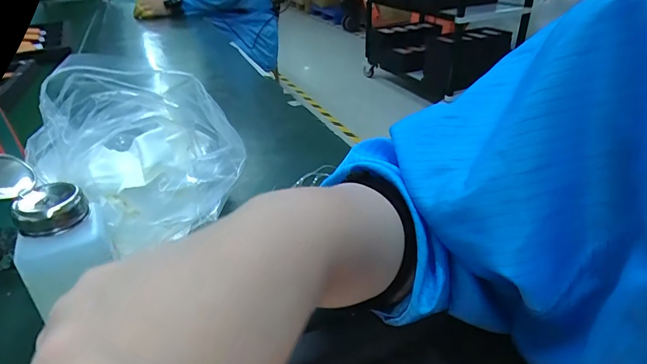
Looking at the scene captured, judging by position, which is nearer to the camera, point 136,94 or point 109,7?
point 136,94

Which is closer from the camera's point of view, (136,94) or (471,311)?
(471,311)

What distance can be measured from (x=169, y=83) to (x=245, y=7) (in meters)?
1.321

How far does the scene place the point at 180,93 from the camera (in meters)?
0.358

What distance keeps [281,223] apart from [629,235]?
14.6cm

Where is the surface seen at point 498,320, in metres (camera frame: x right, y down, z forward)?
(0.103, 0.082, 0.231)

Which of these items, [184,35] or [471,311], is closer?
[471,311]

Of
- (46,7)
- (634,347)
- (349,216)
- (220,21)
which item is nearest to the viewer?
(634,347)

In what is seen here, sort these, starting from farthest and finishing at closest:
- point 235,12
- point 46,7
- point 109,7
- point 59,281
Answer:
1. point 46,7
2. point 109,7
3. point 235,12
4. point 59,281

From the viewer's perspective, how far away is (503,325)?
23.2 centimetres

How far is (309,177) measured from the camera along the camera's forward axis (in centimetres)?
47.4

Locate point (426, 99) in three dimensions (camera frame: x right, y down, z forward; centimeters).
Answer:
(72.0, -57.7, 273.4)

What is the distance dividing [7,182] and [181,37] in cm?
133.2

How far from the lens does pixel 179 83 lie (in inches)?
13.86

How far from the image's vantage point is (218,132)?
0.373 meters

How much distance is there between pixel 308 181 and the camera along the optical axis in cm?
48.1

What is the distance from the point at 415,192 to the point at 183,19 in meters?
1.440

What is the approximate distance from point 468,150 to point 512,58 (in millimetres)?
63

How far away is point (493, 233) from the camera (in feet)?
0.571

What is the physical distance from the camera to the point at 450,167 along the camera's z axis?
0.679 ft

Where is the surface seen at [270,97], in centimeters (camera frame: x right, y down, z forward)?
(-9.5, -15.0, 69.3)

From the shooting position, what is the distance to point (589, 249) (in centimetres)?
17.9
